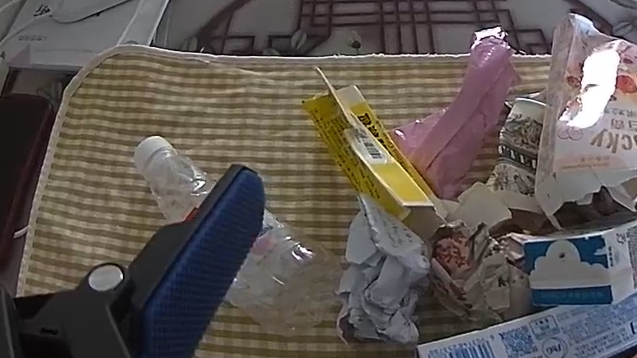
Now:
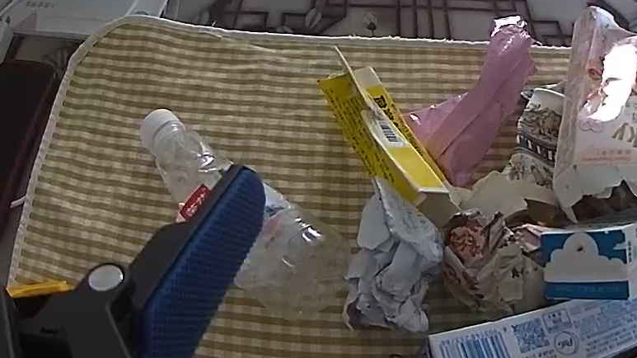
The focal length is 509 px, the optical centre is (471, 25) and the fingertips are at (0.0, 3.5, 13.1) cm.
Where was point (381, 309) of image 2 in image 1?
[372, 322]
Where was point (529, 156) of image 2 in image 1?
[512, 166]
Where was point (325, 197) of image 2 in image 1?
[316, 215]
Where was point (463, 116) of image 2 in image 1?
[447, 129]
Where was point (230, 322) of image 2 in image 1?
[228, 340]
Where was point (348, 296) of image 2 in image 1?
[341, 310]
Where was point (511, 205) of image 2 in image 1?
[495, 215]
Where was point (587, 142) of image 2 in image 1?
[566, 150]
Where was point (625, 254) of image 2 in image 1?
[607, 259]
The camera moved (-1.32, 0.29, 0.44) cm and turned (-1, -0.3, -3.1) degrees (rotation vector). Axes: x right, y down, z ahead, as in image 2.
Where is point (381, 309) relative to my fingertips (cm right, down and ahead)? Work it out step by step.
In image 1: (372, 322)
Lens distortion: too large to triangulate
Depth by eye: about 23.2 cm
Right of the camera: about -4.6 cm
Down from the camera: about 14.8 cm
Offset = (right, down, depth) - fingertips = (-4.6, 14.8, 23.2) - (0.0, 3.5, 13.1) = (-4.6, 11.3, 10.1) cm
Between the fingers? no
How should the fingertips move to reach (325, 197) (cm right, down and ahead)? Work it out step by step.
In image 1: (316, 215)
Lens distortion: too large to triangulate
Depth by eye: about 31.3 cm
Right of the camera: about -9.6 cm
Down from the camera: about 11.4 cm
Offset = (right, down, depth) - fingertips = (-9.6, 11.4, 31.3) - (0.0, 3.5, 13.1) = (-9.6, 7.9, 18.2) cm
Between the fingers? no
